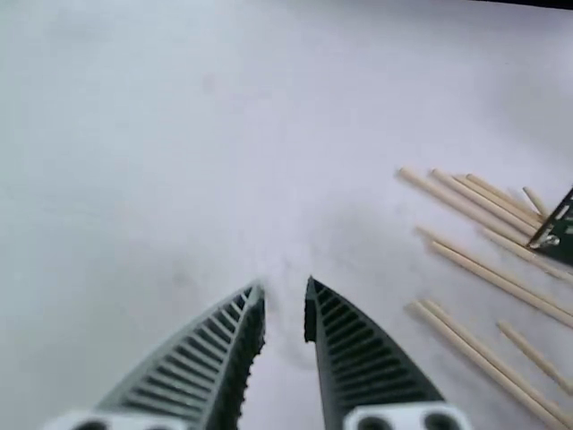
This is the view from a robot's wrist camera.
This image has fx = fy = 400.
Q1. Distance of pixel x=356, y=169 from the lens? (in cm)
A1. 30.6 centimetres

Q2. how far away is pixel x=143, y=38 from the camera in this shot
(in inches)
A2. 16.2 inches

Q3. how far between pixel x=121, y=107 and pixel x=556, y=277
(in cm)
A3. 35.9 centimetres

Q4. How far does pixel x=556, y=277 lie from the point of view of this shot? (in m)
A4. 0.252 metres

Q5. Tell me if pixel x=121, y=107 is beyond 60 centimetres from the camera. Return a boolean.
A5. false

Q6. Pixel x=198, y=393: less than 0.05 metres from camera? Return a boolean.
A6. false

